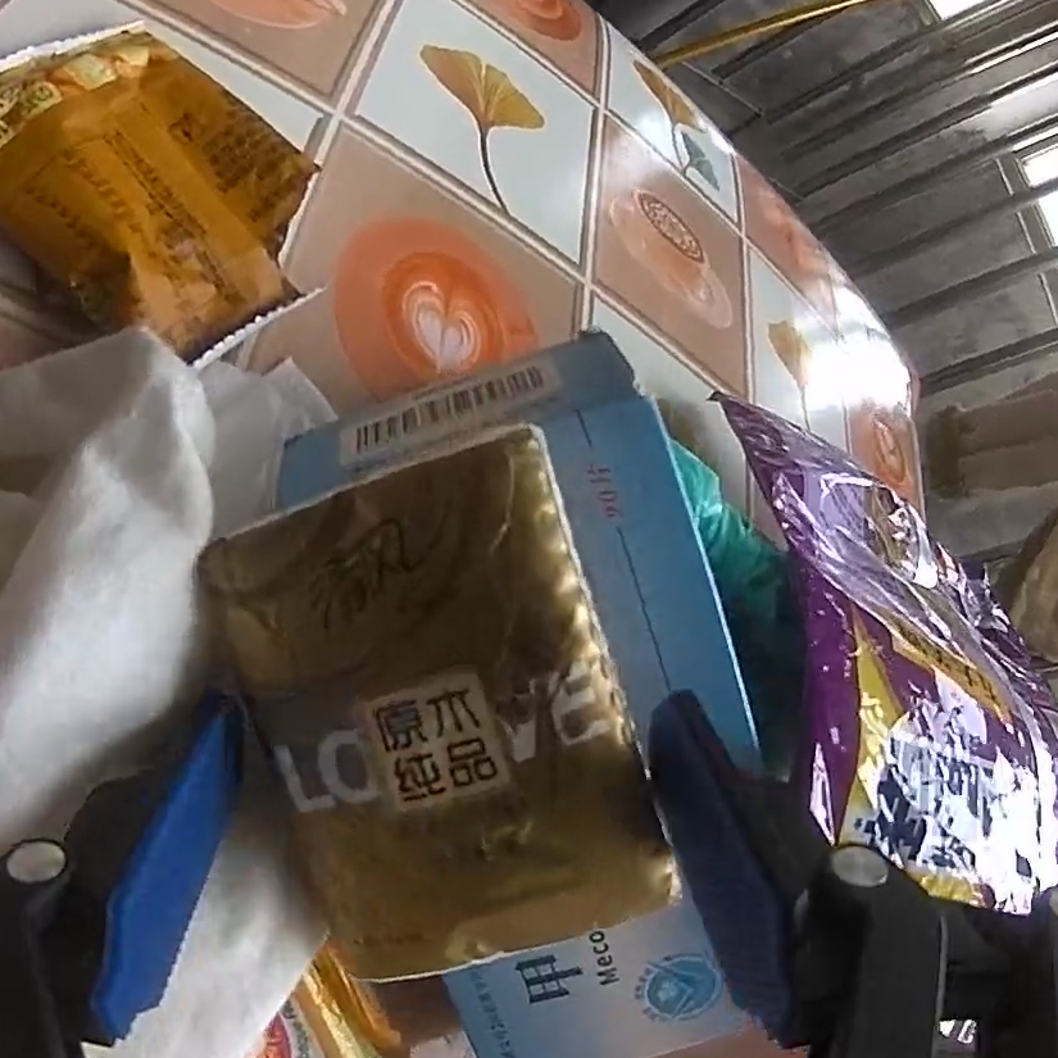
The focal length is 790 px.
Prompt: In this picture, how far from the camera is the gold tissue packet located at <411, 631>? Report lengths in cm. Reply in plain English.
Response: Looking through the camera, the gold tissue packet located at <411, 631> is about 10.7cm away.

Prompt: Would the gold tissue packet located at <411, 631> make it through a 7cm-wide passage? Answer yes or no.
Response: yes

